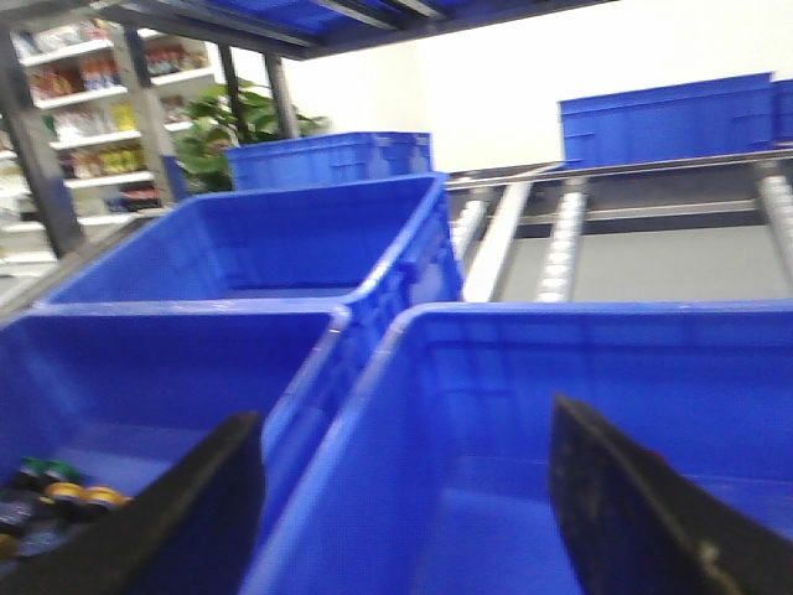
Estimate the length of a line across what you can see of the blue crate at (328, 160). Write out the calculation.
Physical size ≈ 66.0 cm
Edges: (232, 170), (431, 149)
Apparent size = √((431 - 232)² + (170 - 149)²) = 200 px
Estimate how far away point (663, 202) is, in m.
1.053
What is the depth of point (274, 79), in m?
2.168
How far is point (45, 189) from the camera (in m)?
1.278
